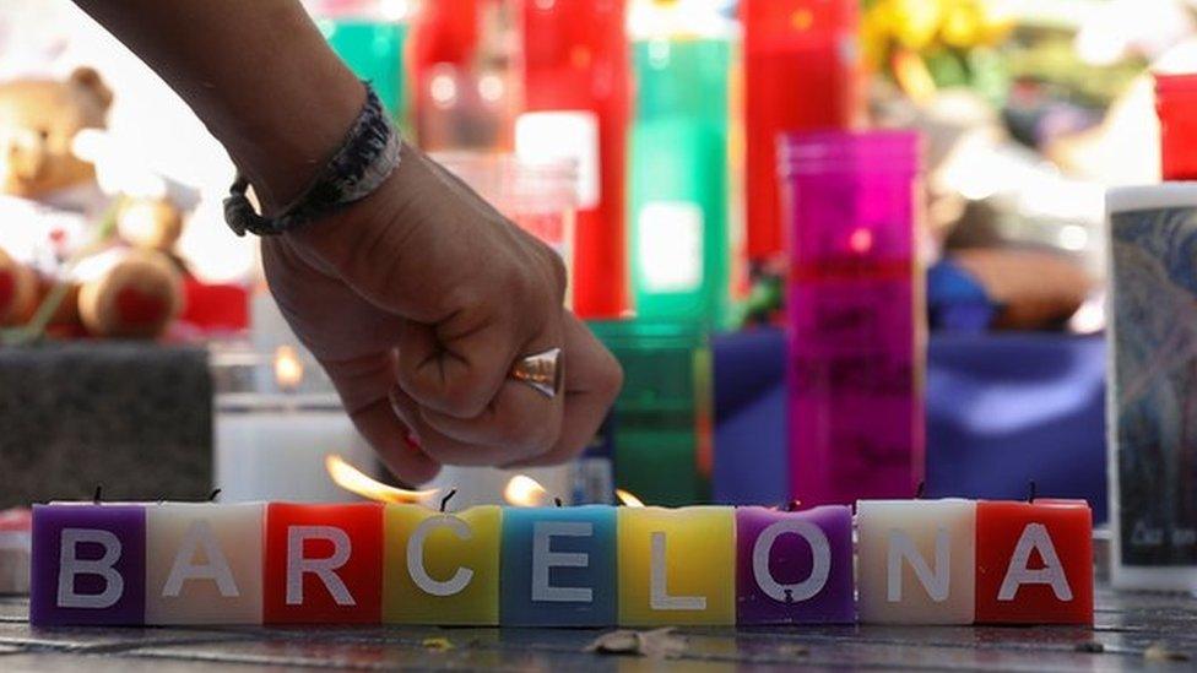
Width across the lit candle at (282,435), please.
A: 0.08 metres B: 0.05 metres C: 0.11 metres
A

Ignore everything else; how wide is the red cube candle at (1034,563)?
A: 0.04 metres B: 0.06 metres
A

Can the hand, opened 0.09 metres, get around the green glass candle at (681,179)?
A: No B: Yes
B

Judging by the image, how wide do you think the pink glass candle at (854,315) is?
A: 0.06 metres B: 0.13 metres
A

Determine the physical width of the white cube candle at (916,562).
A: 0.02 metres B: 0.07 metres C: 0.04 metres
C

